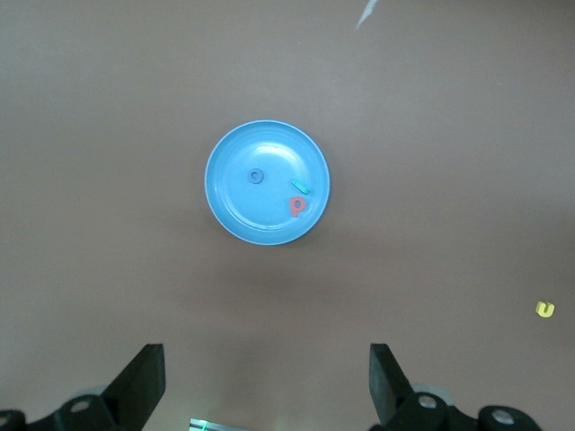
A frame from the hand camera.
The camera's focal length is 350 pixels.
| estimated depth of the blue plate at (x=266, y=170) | 56 centimetres |
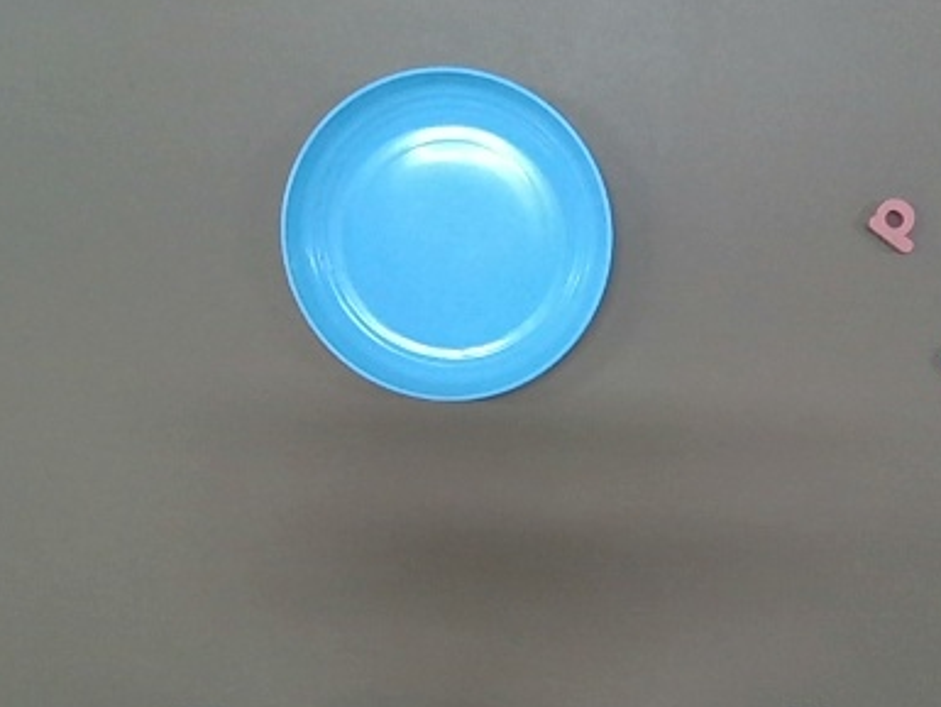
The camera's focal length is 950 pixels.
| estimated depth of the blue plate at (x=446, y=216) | 58 centimetres |
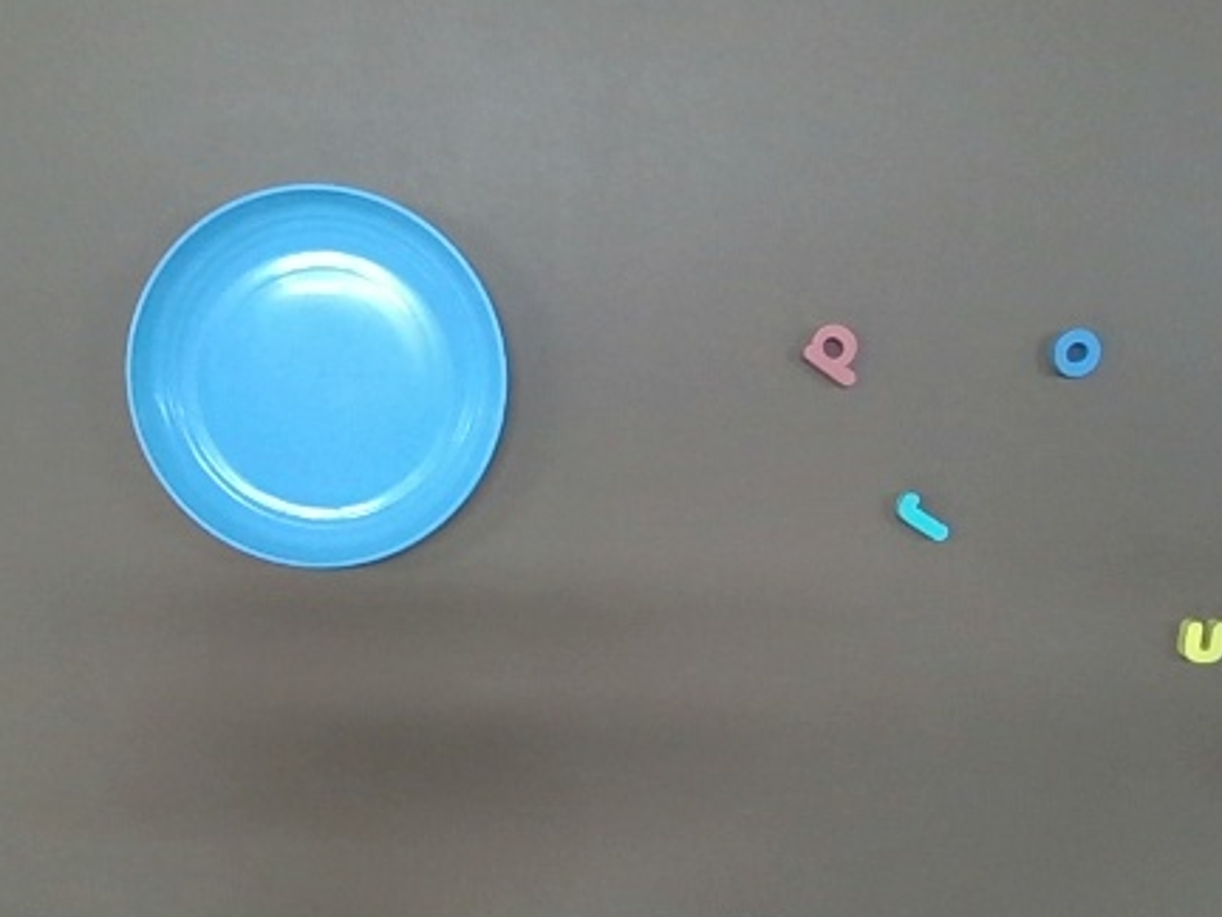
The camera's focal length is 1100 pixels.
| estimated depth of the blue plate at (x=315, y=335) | 58 centimetres |
